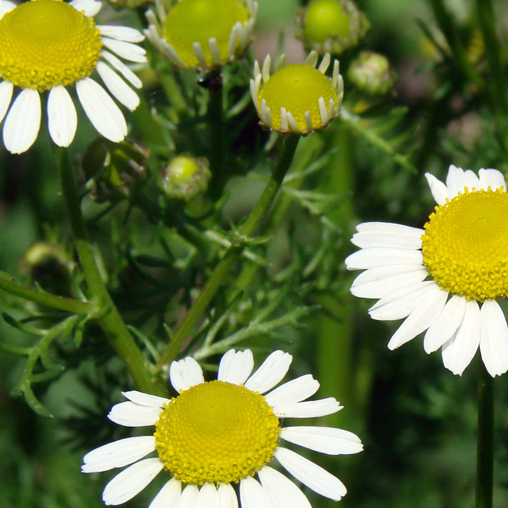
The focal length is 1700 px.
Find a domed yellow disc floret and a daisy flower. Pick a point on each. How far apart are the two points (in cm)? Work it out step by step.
Domed yellow disc floret: at (217, 434), depth ~ 12.1 cm
Daisy flower: at (222, 452), depth ~ 12.1 cm
Gap across the image ~ 0.1 cm
Depth gap = 12.1 - 12.1 = 0.0 cm
Total distance = sqrt(gap across the image**2 + depth gap**2) = sqrt(0.1**2 + 0.0**2) = 0.1 cm
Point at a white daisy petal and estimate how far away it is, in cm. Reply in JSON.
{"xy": [323, 439], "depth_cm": 12.5}
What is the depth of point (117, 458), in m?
0.124
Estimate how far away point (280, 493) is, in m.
0.122
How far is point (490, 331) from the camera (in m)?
0.123
